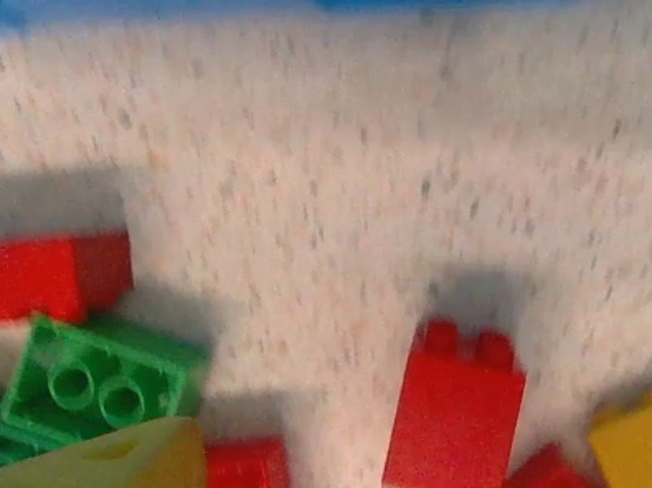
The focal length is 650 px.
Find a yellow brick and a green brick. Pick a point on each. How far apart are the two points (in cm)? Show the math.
Yellow brick: pixel (624, 439), depth ≈ 18.3 cm
Green brick: pixel (93, 378), depth ≈ 18.3 cm
Gap across the image ≈ 15.2 cm
Depth gap = 18.3 - 18.3 = 0.0 cm
Total distance = √(gap across the image² + depth gap²) = √(15.2² + 0.0²) = 15.2 cm
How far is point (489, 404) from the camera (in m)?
0.169
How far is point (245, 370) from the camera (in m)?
0.204
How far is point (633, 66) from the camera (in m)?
0.197
